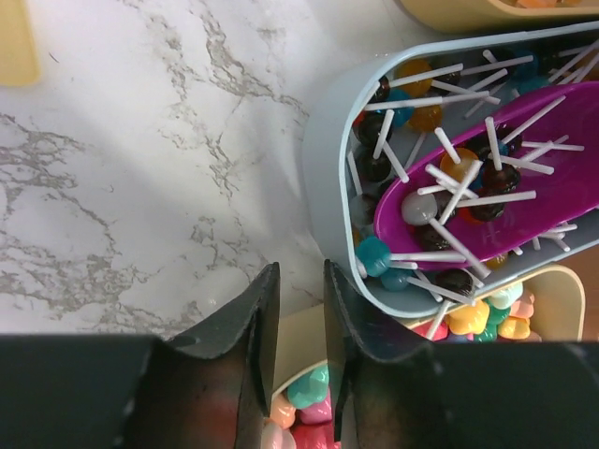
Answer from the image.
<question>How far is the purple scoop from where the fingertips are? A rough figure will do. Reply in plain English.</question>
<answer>Estimated at 12 cm.</answer>
